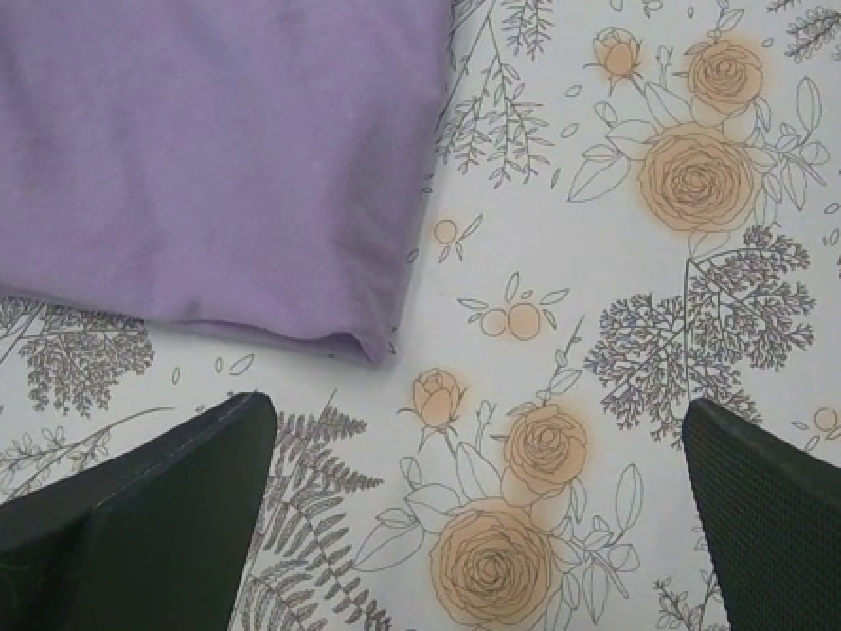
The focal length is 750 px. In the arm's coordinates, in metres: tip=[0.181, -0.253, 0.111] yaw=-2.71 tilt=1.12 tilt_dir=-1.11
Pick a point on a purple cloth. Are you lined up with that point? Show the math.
Purple cloth: at (167, 69)
Spot straight below the gripper: (491, 449)
Gap right in the image ≈ -0.116 m
Gap up in the image ≈ 0.131 m
Image right, in the arm's axes = (cos(yaw), sin(yaw)) = (cos(-2.71), sin(-2.71)) = (-0.908, -0.418)
Image up, in the arm's axes = (-sin(yaw), cos(yaw)) = (0.418, -0.908)
Move = gap right × image right + gap up × image up = -0.116 × (-0.908, -0.418) + 0.131 × (0.418, -0.908) = (0.160, -0.070) m
Target = tip + move = (0.181, -0.253) + (0.160, -0.070) = (0.341, -0.323) m
Length of the move = √(0.160² + (-0.070)²) = 0.175 m
Lined up (within 0.02 m)? 0.175 ≥ 0.02, so no
